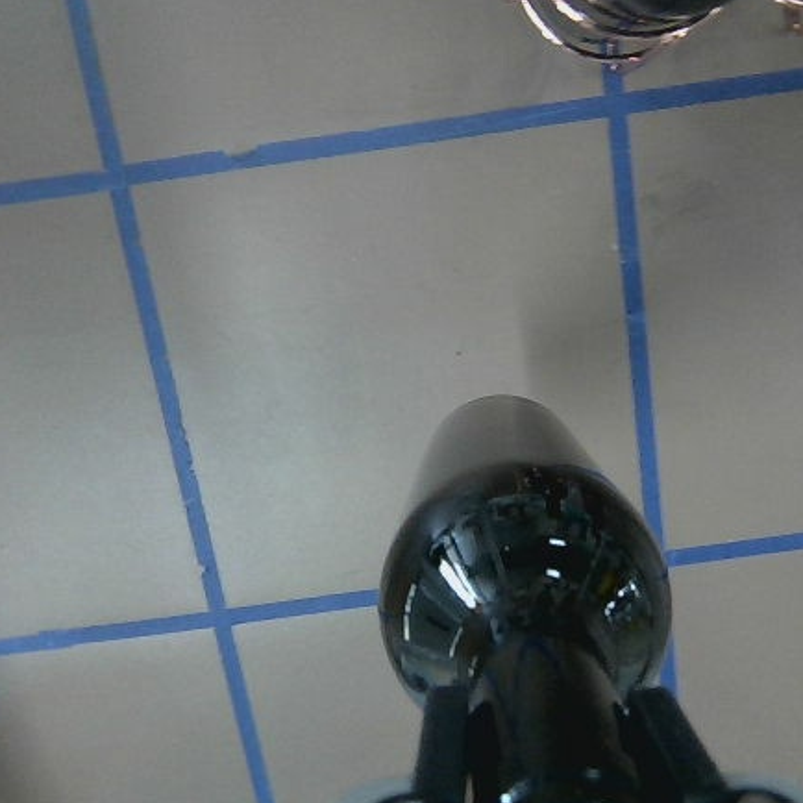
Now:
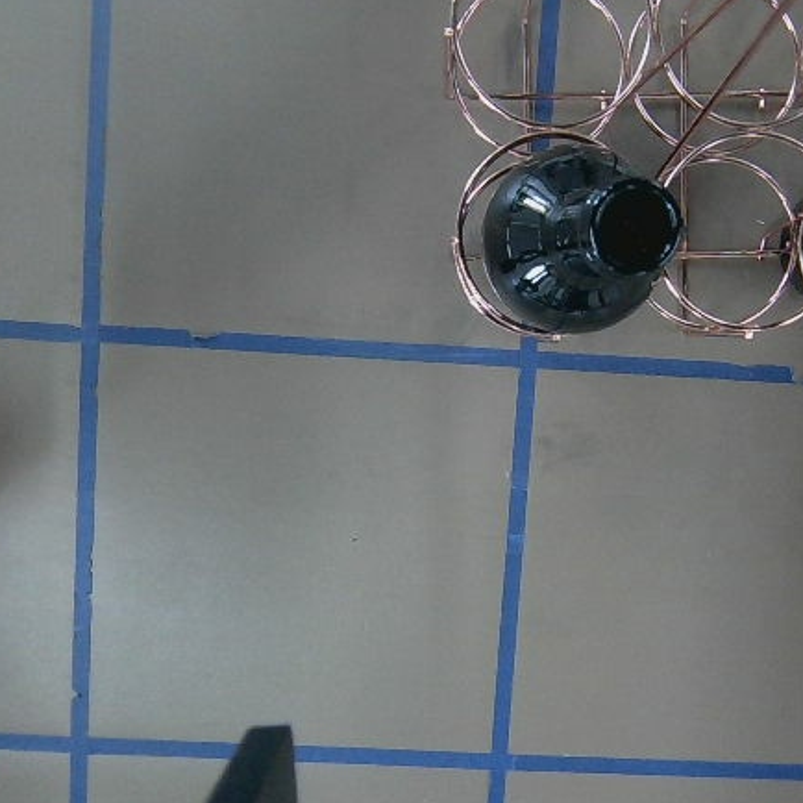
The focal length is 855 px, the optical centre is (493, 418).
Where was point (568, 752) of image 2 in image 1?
[729, 537]
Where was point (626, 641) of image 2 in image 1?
[775, 409]
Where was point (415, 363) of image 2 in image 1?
[486, 137]
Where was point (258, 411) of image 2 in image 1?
[321, 229]
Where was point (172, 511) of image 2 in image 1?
[255, 360]
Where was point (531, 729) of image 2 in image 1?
[687, 521]
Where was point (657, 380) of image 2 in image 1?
[772, 99]
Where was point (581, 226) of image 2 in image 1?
out of view
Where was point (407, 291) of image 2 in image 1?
[461, 50]
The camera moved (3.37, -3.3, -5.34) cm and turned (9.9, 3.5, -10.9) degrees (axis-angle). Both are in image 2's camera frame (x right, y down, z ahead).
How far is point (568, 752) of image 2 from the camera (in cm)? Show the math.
Same point in image 1: (729, 537)
Lens distortion: small
Corrected for the turn = (729, 537) rotated by (-9.9, -3.5, 10.9) degrees = (641, 729)
Disparity in x = 641 - 568 = 73 px
Pixels from centre = 641 - 493 = 148 px
Depth = (focal length × move right - pixels from centre × move ahead) / disparity = (855 × 3.37 - 148 × (-5.34)) / 73 = (2881.35 - (-790.32)) / 73 = 3671.67 / 73 = 50.3 cm
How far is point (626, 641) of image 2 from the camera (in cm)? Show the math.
Same point in image 1: (775, 409)
Lens distortion: small
Corrected for the turn = (775, 409) rotated by (-9.9, -3.5, 10.9) degrees = (706, 605)
Disparity in x = 706 - 626 = 80 px
Pixels from centre = 706 - 493 = 213 px
Depth = (focal length × move right - pixels from centre × move ahead) / disparity = (855 × 3.37 - 213 × (-5.34)) / 80 = (2881.35 - (-1137.42)) / 80 = 4018.77 / 80 = 50.2 cm
